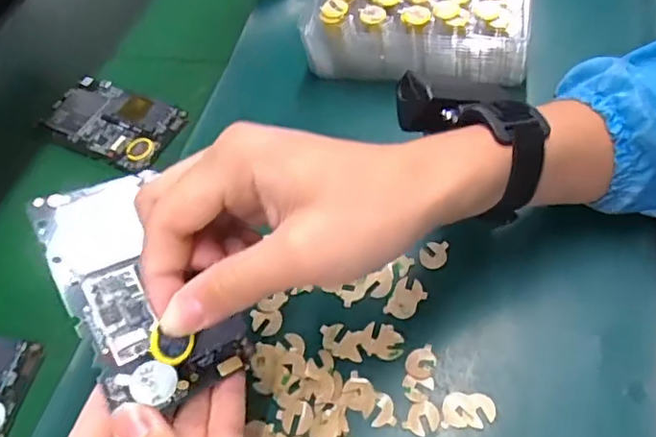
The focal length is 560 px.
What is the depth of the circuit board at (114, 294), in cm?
28.0
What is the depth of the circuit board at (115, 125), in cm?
46.6
